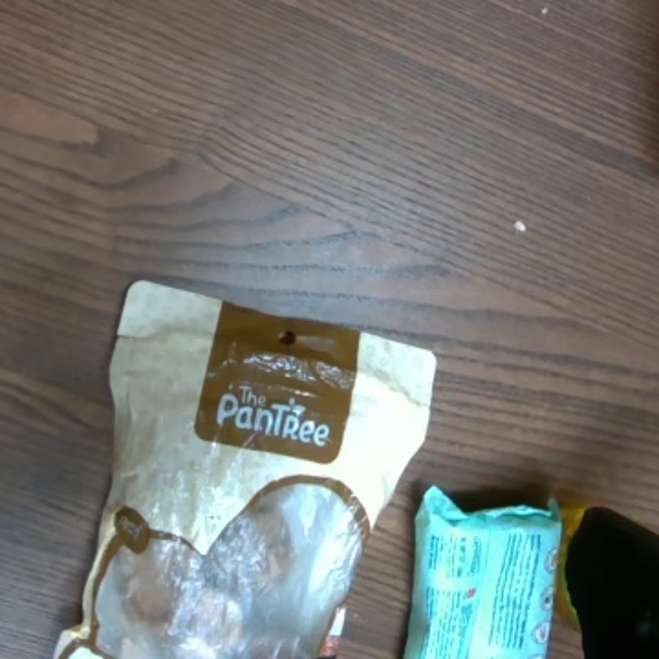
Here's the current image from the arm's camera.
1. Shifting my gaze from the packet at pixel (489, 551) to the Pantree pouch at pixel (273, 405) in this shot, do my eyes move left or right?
left
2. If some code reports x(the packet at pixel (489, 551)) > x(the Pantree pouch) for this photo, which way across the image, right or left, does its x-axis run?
right
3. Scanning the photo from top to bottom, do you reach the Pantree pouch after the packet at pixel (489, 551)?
no
